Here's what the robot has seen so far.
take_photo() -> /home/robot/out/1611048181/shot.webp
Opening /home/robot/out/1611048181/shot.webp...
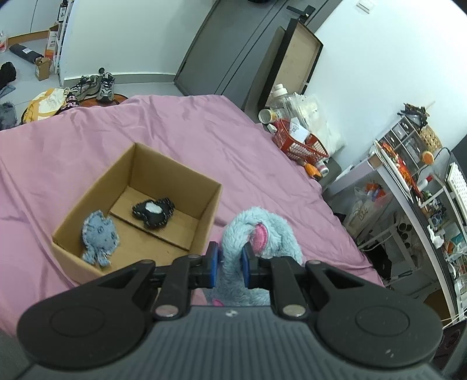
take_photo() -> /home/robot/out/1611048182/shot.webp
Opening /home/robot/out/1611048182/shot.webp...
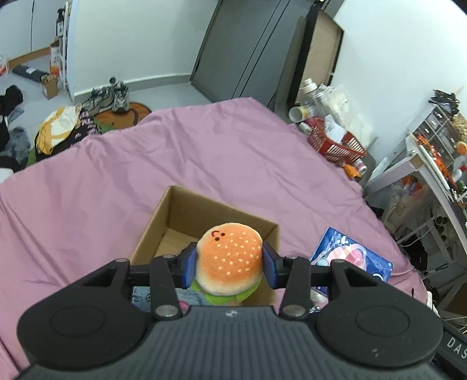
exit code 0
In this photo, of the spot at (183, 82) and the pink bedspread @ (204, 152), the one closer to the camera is the pink bedspread @ (204, 152).
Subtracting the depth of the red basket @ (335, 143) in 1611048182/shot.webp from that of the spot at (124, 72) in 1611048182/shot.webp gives 20 inches.
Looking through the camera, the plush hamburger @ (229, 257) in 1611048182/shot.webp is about 5 inches away.
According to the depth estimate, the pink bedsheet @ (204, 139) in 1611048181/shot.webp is 20 inches from the camera.
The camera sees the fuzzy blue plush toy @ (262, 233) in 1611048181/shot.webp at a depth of 6 inches.
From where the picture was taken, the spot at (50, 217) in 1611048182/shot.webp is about 10 inches away.
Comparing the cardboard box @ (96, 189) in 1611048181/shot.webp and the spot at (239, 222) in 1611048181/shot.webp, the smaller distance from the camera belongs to the spot at (239, 222) in 1611048181/shot.webp.
